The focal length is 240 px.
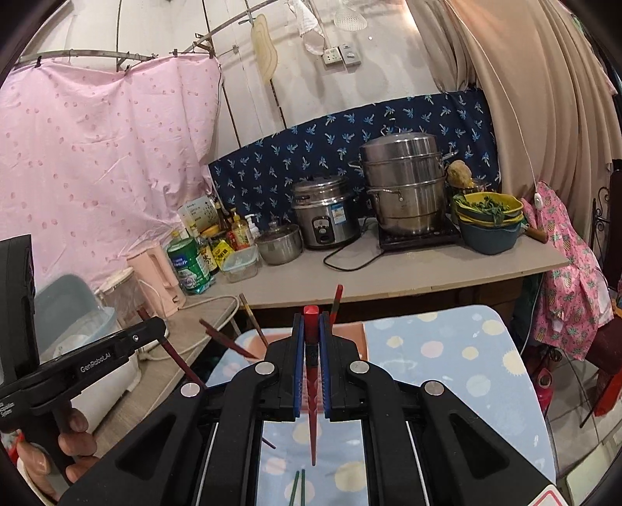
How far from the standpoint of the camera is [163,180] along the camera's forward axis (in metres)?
0.907

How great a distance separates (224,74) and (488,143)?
4.563 feet

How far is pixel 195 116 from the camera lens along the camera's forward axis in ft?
3.163

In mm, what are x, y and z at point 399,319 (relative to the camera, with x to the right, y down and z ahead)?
(203, 135, 527)

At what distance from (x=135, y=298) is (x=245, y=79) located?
119.2 centimetres

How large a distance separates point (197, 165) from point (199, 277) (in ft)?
1.956

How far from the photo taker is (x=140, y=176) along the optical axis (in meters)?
0.765

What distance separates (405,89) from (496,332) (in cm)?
109.7

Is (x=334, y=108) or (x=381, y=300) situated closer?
(x=381, y=300)

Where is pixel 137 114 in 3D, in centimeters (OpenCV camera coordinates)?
(-78.0, -65.3, 70.4)

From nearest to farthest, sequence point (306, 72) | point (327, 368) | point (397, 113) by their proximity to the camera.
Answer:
1. point (327, 368)
2. point (397, 113)
3. point (306, 72)

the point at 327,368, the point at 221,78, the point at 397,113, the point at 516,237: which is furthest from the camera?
the point at 221,78

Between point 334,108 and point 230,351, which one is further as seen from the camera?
point 334,108

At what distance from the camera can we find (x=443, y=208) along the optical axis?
2.326 feet

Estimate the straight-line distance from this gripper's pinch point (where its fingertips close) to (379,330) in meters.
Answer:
0.434

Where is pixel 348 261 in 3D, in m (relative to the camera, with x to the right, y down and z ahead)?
(0.120, 0.000, 0.794)

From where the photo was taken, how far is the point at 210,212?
1.187 m

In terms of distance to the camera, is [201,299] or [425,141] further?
[201,299]

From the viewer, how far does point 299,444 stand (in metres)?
0.310

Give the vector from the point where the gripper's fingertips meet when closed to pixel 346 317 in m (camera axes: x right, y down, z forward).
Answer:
(0.097, 0.125, 0.554)

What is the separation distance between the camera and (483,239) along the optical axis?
0.567 m

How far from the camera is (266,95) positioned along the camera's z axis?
1028 millimetres

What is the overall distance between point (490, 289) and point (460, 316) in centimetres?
28.0

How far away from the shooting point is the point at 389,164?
0.654m

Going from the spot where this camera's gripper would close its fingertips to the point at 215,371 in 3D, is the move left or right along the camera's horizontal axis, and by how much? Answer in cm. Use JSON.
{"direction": "left", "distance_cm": 24.0}

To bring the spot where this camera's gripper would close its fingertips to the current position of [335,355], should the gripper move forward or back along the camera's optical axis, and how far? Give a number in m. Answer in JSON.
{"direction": "back", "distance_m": 0.044}

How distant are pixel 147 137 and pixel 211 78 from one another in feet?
1.689
